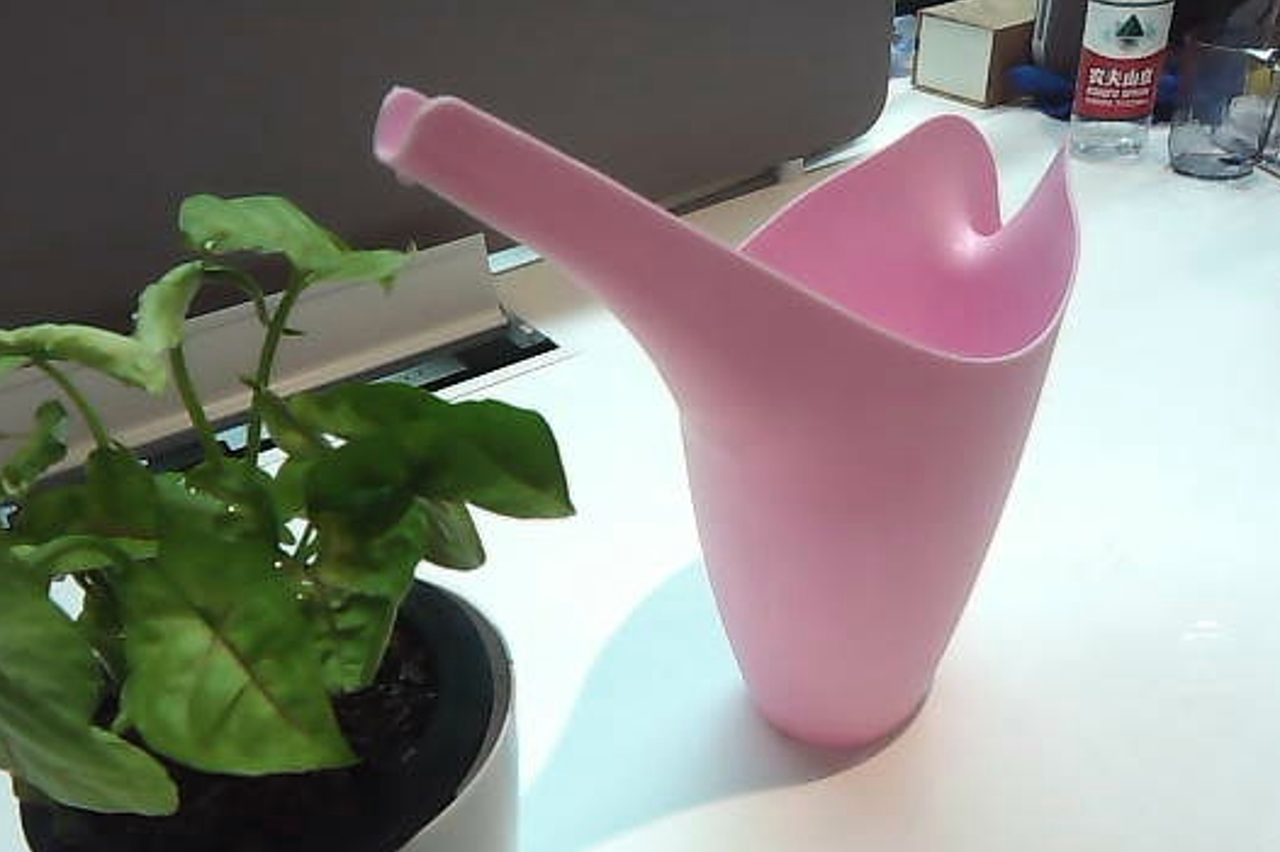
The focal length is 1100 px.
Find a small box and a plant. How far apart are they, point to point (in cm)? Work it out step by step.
Small box: at (977, 37), depth: about 106.2 cm
Plant: at (242, 590), depth: about 22.8 cm
Gap across the image: about 66.1 cm
Depth gap = 106.2 - 22.8 = 83.4 cm
Distance = sqrt(gap across the image^2 + depth gap^2) = sqrt(66.1^2 + 83.4^2) = 106.4 cm
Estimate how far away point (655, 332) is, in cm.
28.4
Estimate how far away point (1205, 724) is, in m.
0.452
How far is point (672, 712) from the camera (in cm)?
48.3
